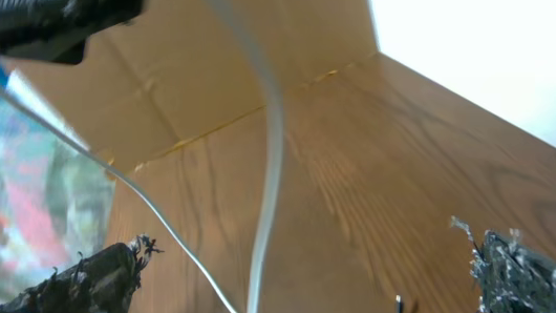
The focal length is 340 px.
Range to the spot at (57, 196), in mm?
942

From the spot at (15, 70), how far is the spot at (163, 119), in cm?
31.6

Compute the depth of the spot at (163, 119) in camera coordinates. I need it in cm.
89.2

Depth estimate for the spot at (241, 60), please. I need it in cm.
85.6

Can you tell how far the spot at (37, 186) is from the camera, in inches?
36.0

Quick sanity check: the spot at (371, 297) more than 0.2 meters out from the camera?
yes

